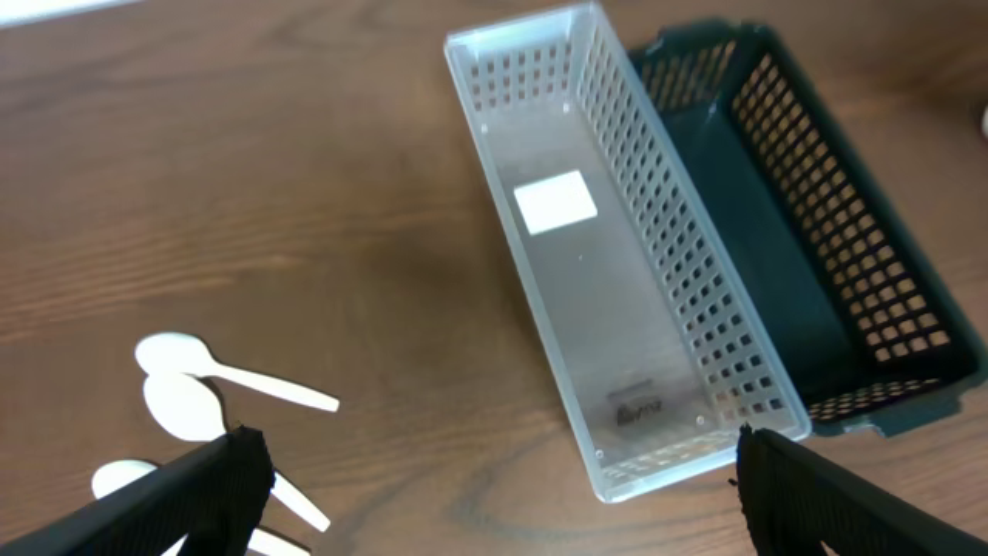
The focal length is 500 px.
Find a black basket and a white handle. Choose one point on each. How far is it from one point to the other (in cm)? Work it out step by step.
Black basket: at (880, 348), depth ≈ 35.1 cm
White handle: at (269, 385), depth ≈ 37.2 cm
Gap in the image plane ≈ 44.2 cm
Depth gap = 37.2 − 35.1 = 2.1 cm
Straight-line distance = √(gap in the image plane² + depth gap²) = √(44.2² + 2.1²) = 44.2 cm
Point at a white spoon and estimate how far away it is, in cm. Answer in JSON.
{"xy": [121, 471], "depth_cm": 35.1}
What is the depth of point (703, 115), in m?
0.446
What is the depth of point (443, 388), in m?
0.372
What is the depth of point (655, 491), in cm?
34.6
